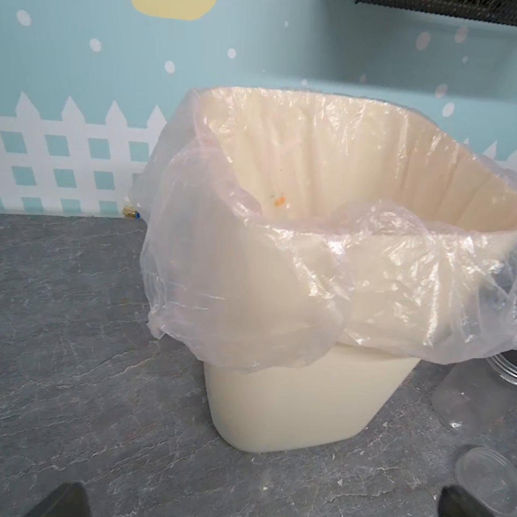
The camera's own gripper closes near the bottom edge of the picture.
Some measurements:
1. Give the distance from the end effector fingertips to the cream bin at [295, 402]. (Unit: metres)
0.197
